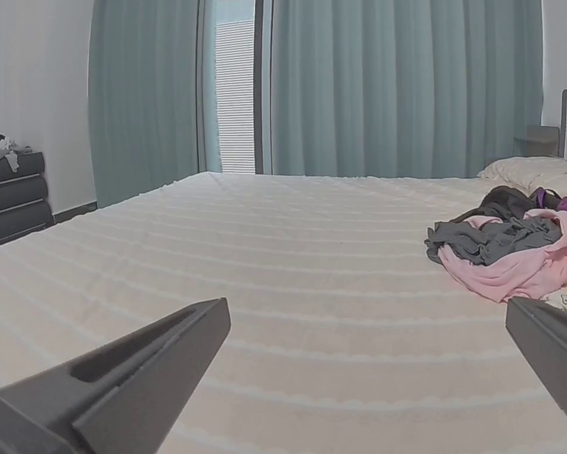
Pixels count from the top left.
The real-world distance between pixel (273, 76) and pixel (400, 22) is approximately 85.0 cm.
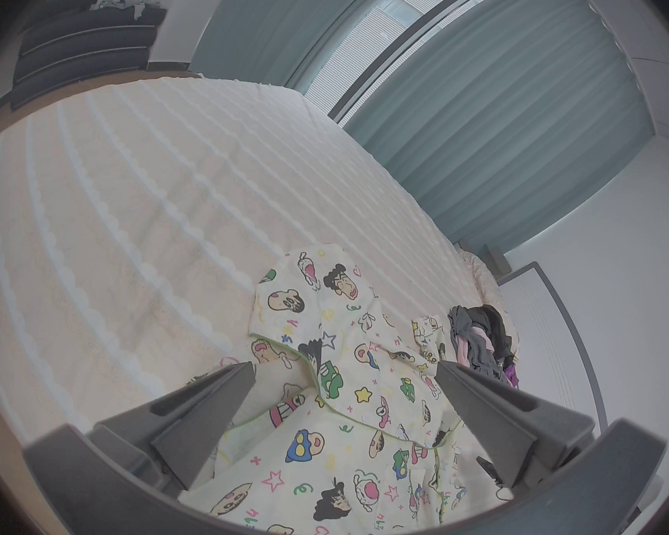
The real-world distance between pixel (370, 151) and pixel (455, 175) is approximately 64.9 cm.
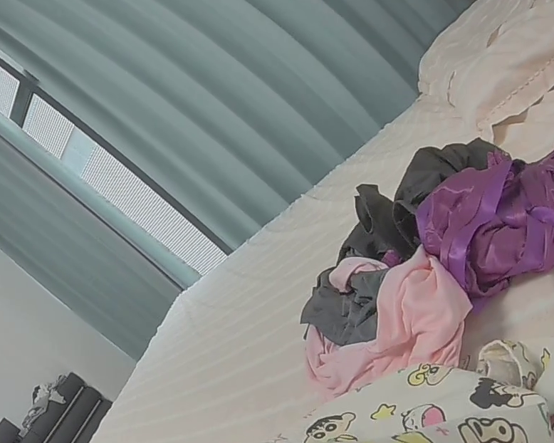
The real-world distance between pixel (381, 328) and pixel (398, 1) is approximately 147.6 cm.
